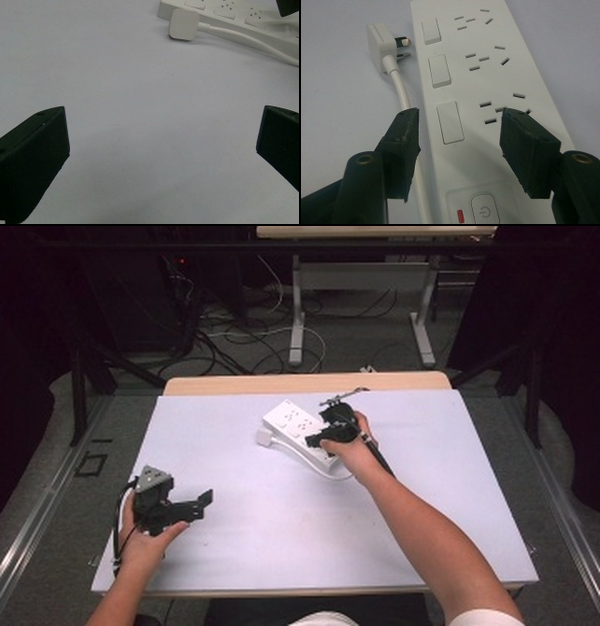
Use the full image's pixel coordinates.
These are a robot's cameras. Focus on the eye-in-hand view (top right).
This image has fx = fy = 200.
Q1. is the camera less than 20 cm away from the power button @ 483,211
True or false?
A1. true

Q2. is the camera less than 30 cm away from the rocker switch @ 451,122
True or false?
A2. true

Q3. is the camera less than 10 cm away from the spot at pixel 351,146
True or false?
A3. false

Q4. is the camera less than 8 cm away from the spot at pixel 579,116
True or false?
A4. false

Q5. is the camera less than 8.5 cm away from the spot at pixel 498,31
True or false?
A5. false

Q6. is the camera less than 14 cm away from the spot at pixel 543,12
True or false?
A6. false

